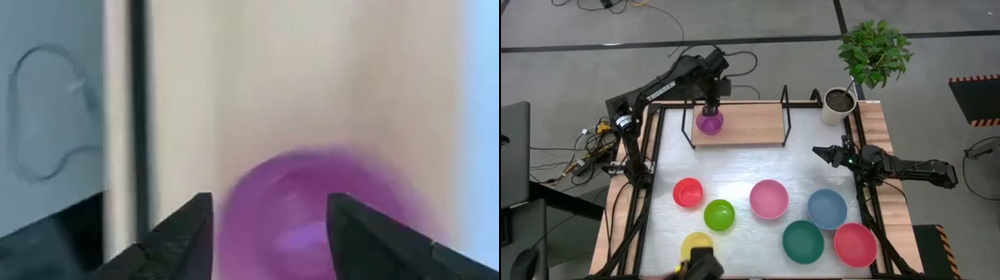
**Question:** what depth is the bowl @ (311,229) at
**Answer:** I'd estimate 25.4 centimetres.

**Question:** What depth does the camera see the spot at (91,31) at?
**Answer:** I'd estimate 116.1 centimetres.

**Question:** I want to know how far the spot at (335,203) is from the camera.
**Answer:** About 10.0 centimetres.

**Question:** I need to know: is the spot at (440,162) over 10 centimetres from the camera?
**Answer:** Yep.

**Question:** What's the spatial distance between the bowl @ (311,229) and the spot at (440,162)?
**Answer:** Estimated: 8.8 centimetres.

